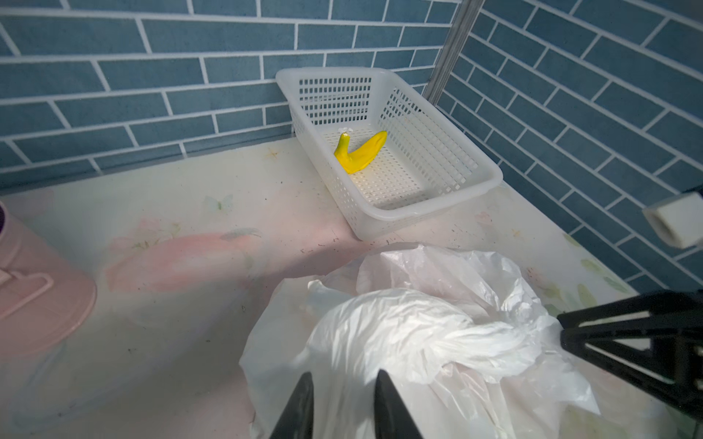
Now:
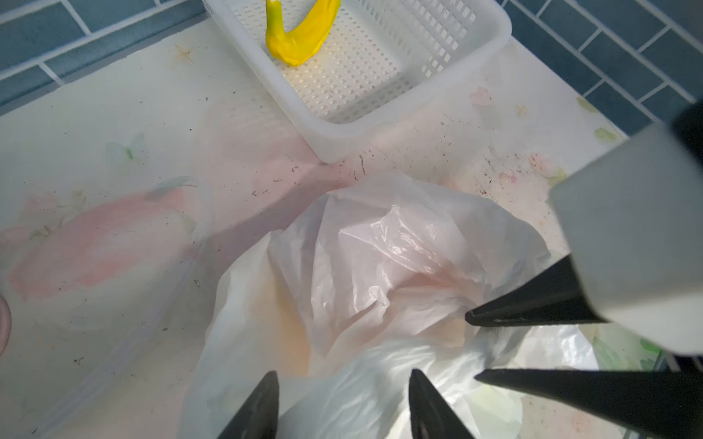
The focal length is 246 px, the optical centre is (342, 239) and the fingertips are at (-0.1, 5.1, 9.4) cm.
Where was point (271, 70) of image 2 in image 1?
[338, 169]
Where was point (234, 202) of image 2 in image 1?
[285, 254]
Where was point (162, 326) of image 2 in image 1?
[205, 337]
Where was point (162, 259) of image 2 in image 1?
[221, 284]
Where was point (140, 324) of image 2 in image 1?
[189, 331]
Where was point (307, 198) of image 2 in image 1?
[341, 260]
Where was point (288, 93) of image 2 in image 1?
[348, 183]
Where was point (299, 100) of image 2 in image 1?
[354, 189]
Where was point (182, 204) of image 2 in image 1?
[247, 247]
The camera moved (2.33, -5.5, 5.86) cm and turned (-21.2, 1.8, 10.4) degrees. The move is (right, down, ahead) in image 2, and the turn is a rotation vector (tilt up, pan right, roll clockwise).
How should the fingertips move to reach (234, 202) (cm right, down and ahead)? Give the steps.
In image 1: (285, 254)
Lens distortion: small
With the camera's turn undone = (285, 254) rotated by (21.2, -1.8, -10.4) degrees = (270, 172)
Parallax in x = 270 - 234 = 36 px
Pixels from centre = 270 - 342 = -72 px
Depth = (focal length * move right - pixels from centre * move ahead) / parallax = (246 * 2.33 - (-72) * 5.86) / 36 = (573.18 - (-421.92)) / 36 = 995.1 / 36 = 27.6 cm
Right of the camera ~ -12.1 cm
Down from the camera ~ -3.9 cm
Offset = (right, down, depth) - fingertips = (-12.1, -3.9, 27.6) - (-0.1, 5.1, 9.4) = (-12.0, -9.0, 18.2) cm
If I closed now, would that point be between the fingertips? no
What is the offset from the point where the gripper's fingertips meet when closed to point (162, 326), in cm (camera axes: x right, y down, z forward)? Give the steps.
In image 1: (205, 337)
Lens distortion: small
With the camera's turn undone = (205, 337) rotated by (21.2, -1.8, -10.4) degrees = (218, 264)
Parallax in y = 264 - 326 = -62 px
Pixels from centre = 264 - 239 = 25 px
Depth = (focal length * move down - pixels from centre * move ahead) / parallax = (246 * (-5.5) - 25 * 5.86) / (-62) = (-1353 - 146.5) / (-62) = -1499.5 / (-62) = 24.2 cm
Right of the camera ~ -17.7 cm
Down from the camera ~ 7.9 cm
Offset = (right, down, depth) - fingertips = (-17.7, 7.9, 24.2) - (-0.1, 5.1, 9.4) = (-17.6, 2.8, 14.8) cm
If I closed now, would that point be between the fingertips? no
